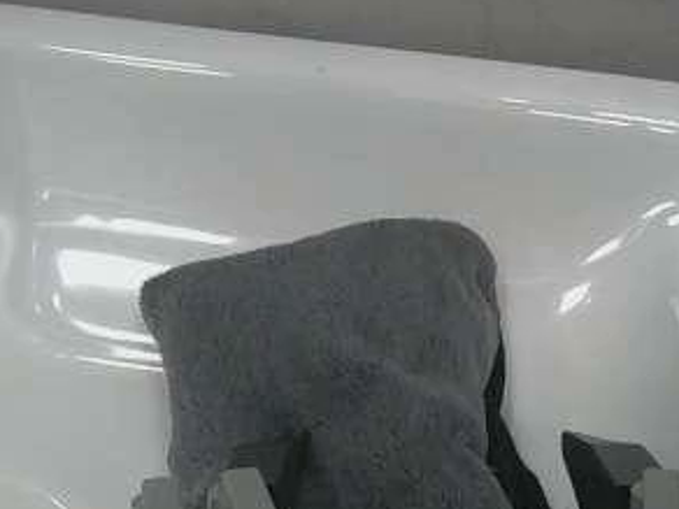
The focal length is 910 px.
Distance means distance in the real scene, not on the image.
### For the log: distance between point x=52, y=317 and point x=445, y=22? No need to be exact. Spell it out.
six inches

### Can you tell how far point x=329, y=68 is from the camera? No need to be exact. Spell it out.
eleven inches

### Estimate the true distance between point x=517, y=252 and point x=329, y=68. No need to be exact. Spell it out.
three inches

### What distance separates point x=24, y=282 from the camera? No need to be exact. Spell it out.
twelve inches

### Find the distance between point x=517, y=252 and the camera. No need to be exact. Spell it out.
eleven inches

